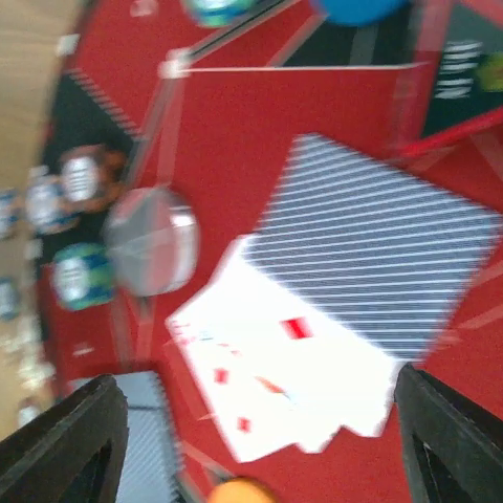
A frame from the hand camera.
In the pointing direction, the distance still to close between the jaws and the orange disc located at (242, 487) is 6.0 cm.
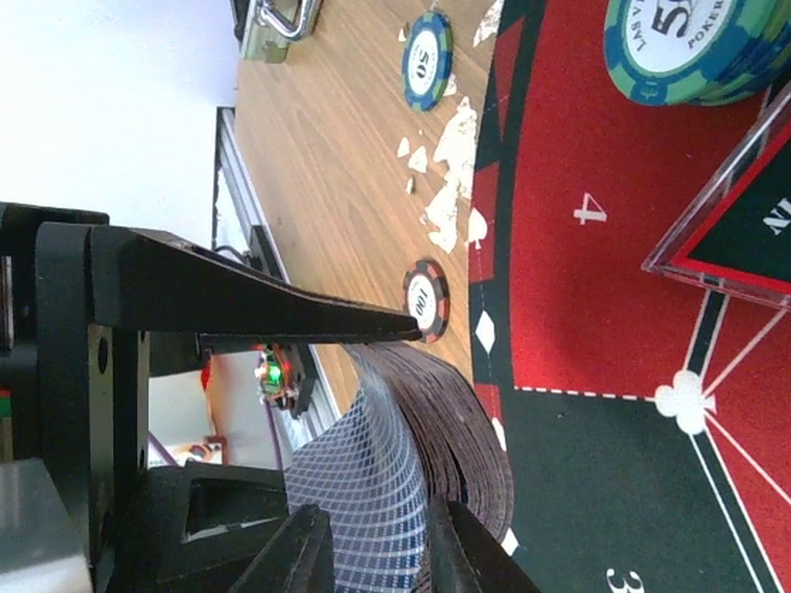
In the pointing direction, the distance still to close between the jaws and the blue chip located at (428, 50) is 19.9 cm.
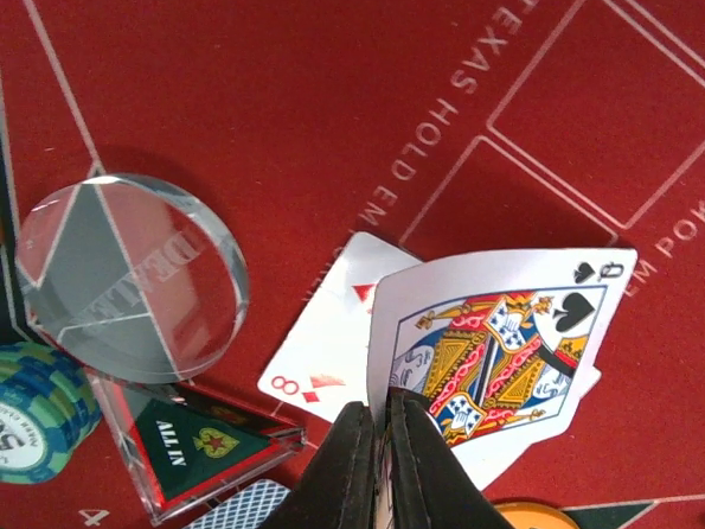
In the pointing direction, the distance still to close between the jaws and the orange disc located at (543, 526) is 3.1 cm.
